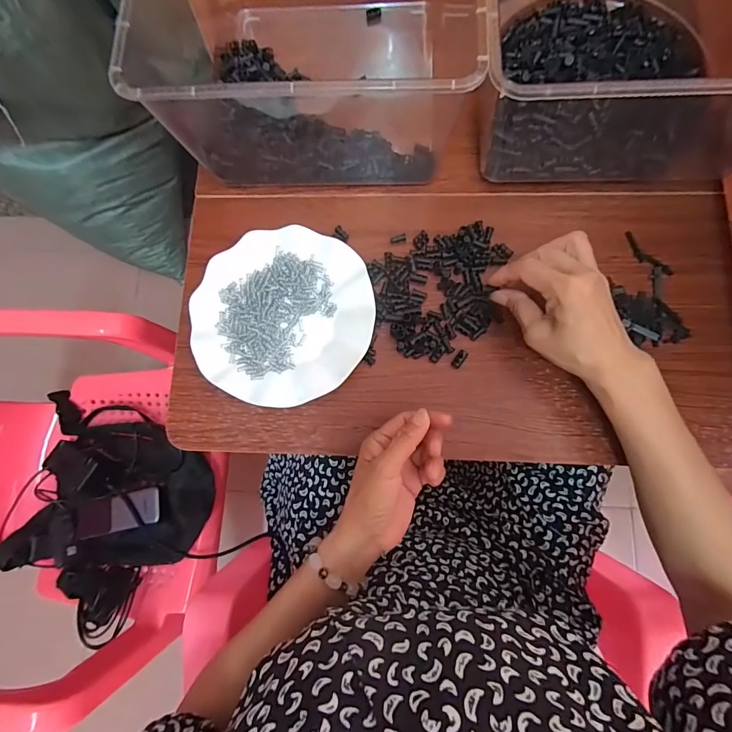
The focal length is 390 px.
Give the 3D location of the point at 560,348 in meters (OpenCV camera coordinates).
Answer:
(0.166, -0.015, 0.330)

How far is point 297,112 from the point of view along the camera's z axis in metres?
0.446

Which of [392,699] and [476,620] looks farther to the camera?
[476,620]

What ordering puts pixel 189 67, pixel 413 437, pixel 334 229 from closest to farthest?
pixel 413 437, pixel 334 229, pixel 189 67

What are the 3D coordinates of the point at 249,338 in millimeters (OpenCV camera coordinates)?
(-122, -28, 402)

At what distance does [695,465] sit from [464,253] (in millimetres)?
273

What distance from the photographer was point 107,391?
0.659 metres

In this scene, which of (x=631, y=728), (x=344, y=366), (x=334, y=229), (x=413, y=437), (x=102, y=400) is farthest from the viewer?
(x=102, y=400)

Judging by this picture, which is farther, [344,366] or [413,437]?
[344,366]

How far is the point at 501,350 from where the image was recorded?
1.303 ft

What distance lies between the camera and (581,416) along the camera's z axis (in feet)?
1.258

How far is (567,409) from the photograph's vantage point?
0.385 meters

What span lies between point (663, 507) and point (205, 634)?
448 millimetres

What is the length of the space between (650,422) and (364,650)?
0.277 meters

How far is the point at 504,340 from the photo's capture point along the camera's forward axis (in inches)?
15.72

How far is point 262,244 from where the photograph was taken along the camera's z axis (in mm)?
414

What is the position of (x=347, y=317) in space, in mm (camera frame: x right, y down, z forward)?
(-19, -50, 402)

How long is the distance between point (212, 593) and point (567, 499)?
16.52 inches

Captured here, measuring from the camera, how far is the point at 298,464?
1.752 feet

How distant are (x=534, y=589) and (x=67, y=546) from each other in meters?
0.639

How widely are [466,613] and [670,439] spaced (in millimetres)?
216

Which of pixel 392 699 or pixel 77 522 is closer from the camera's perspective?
pixel 392 699

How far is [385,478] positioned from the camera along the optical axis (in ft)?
1.029
